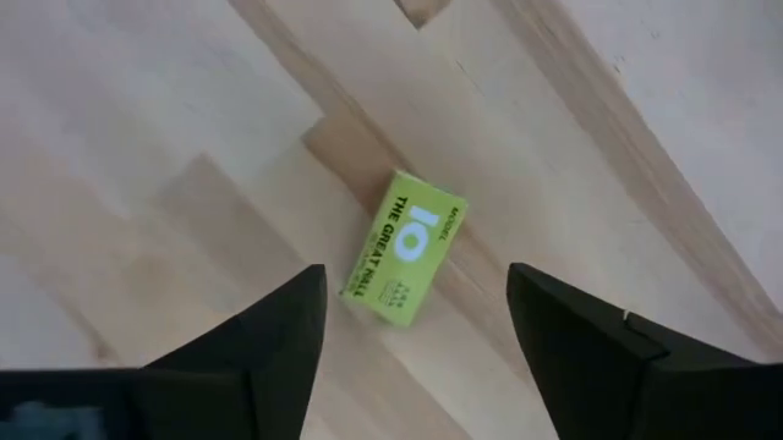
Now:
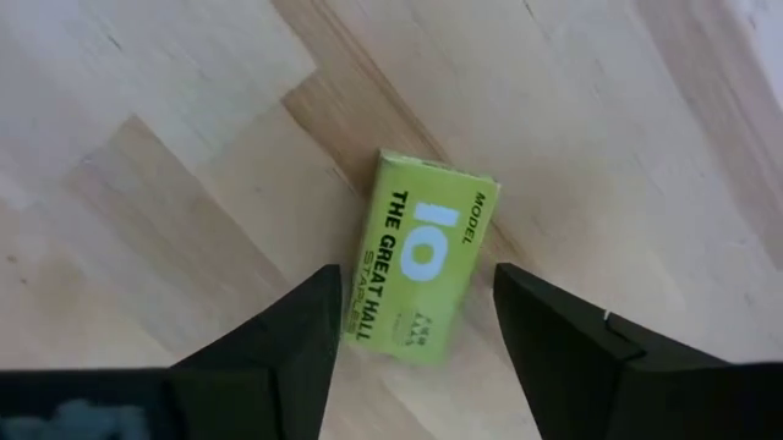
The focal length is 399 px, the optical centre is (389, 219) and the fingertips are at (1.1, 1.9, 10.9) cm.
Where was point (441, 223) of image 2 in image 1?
[426, 222]
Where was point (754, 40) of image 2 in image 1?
[621, 81]
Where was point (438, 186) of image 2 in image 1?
[428, 196]
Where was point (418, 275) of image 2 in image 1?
[405, 256]
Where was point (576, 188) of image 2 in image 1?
[513, 193]
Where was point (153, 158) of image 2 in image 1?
[216, 182]
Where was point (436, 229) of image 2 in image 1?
[422, 226]
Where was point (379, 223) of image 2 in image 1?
[385, 215]
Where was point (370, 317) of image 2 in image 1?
[366, 280]
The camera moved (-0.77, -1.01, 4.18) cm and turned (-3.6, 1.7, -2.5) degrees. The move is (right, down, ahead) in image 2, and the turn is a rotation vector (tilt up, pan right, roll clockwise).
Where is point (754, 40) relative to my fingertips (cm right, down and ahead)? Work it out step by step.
Same point in image 1: (621, 81)
Lens distortion: small
Corrected for the turn = (621, 81) rotated by (3.6, -1.7, 2.5) degrees = (617, 65)
Shift in x = 617 − 754 = -137 px
Pixels from centre = 617 − 389 = 228 px
Depth = (focal length × move right − pixels from centre × move ahead) / shift = (399 × (-0.77) − 228 × 4.18) / (-137) = (-307.23 − 953.04) / (-137) = -1260.27 / (-137) = 9.2 cm
Right of the camera = (x − centre x) × depth / focal length = (754 − 389) × 9.2 / 399 = 8.4 cm
Down from the camera = (y − centre y) × depth / focal length = (40 − 219) × 9.2 / 399 = -4.1 cm
Offset = (right, down, depth) − fingertips = (8.4, -4.1, 9.2) − (1.1, 1.9, 10.9) = (7.3, -6.0, -1.7) cm
Is that point where the fingertips would close? no
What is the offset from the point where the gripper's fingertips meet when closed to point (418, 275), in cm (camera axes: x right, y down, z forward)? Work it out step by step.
Same point in image 1: (405, 256)
Lens distortion: small
Corrected for the turn = (405, 256) rotated by (3.6, -1.7, 2.5) degrees = (392, 231)
Shift in y = 231 − 275 = -44 px
Pixels from centre = 231 − 219 = 12 px
Depth = (focal length × move down − pixels from centre × move ahead) / shift = (399 × (-1.01) − 12 × 4.18) / (-44) = (-402.99 − 50.16) / (-44) = -453.15 / (-44) = 10.3 cm
Right of the camera = (x − centre x) × depth / focal length = (418 − 389) × 10.3 / 399 = 0.7 cm
Down from the camera = (y − centre y) × depth / focal length = (275 − 219) × 10.3 / 399 = 1.4 cm
Offset = (right, down, depth) − fingertips = (0.7, 1.4, 10.3) − (1.1, 1.9, 10.9) = (-0.4, -0.5, -0.6) cm
Is that point where the fingertips would close? yes
